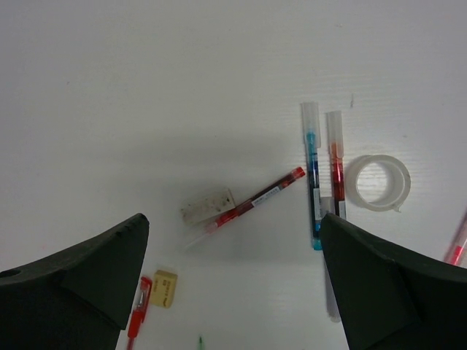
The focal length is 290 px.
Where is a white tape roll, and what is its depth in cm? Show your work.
Position in the image: (398, 187)
Edges: (377, 154), (377, 211)
Apparent span = 211 - 154 = 57 px
Actual span ≈ 5.3 cm
Distance from the camera = focal length · actual span / apparent span = 290 · 5.3 / 57 = 27.0 cm
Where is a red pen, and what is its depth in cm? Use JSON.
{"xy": [139, 313], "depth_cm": 29.8}
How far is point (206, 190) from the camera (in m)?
0.289
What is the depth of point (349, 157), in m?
0.269
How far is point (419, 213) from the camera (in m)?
0.263
